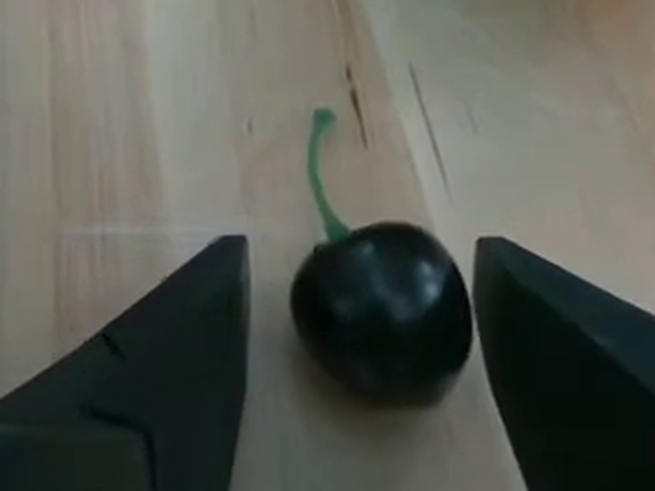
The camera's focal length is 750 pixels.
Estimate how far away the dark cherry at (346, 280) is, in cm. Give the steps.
Actual size ≈ 2.1 cm
Endpoints: (295, 323), (414, 224)
Size in the image = √((414 − 295)² + (323 − 224)²) = 155 px
Depth = focal length × actual size / size in the image = 750 × 2.1 / 155 = 10.2 cm
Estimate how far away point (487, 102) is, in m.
0.143
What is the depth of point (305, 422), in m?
0.106
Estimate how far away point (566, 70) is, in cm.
15.1
